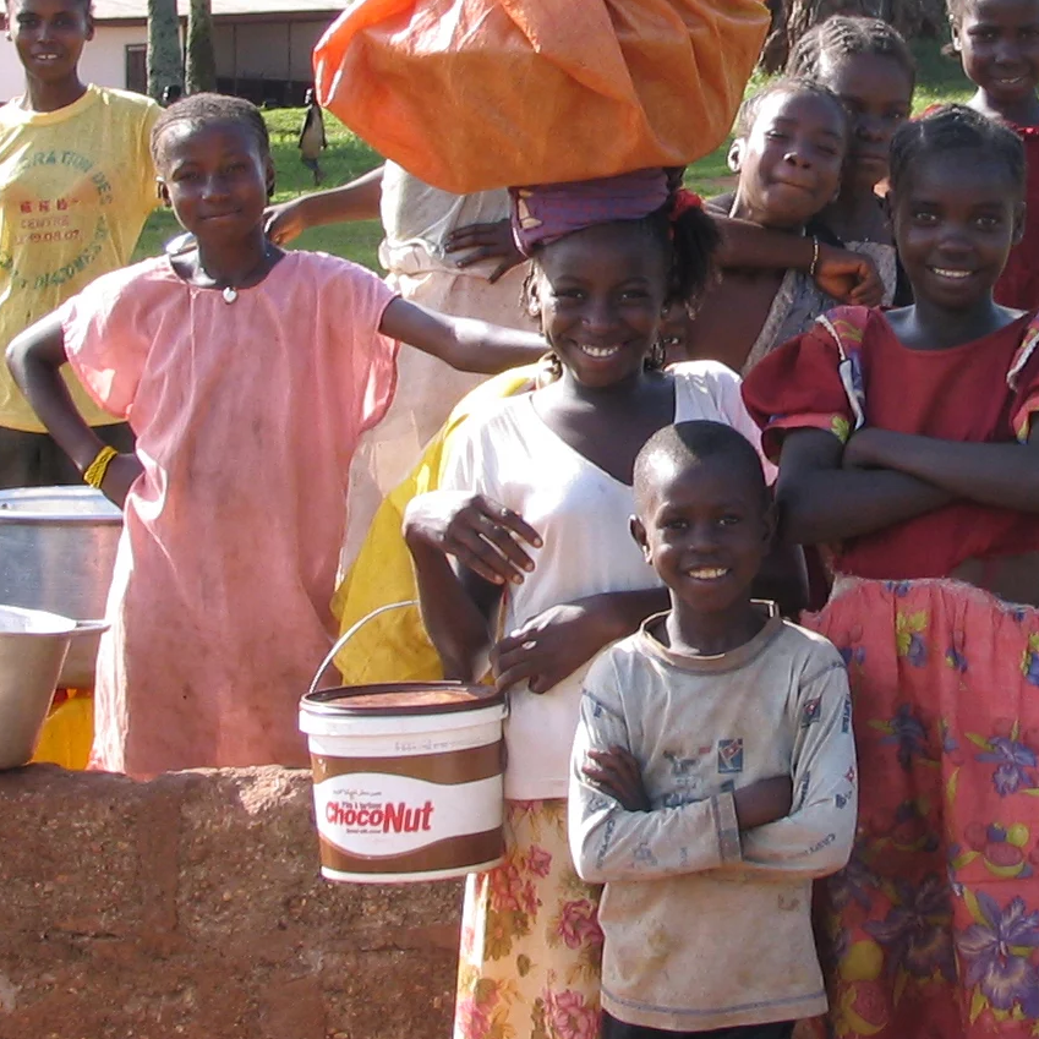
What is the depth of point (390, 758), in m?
2.457
